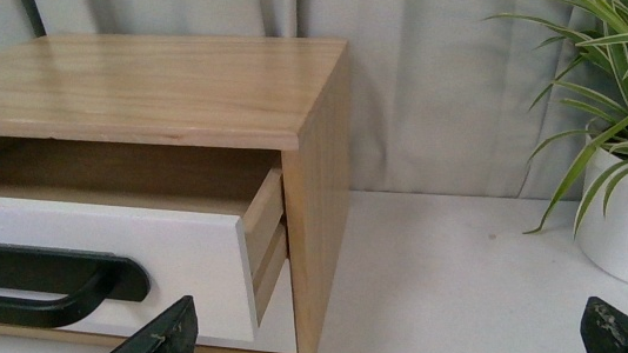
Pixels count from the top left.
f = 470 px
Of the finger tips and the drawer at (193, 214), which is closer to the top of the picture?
the drawer at (193, 214)
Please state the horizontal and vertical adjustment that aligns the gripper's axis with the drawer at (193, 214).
left 0.080 m / down 0.049 m
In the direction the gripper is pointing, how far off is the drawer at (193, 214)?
0.117 m
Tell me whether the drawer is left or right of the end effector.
left
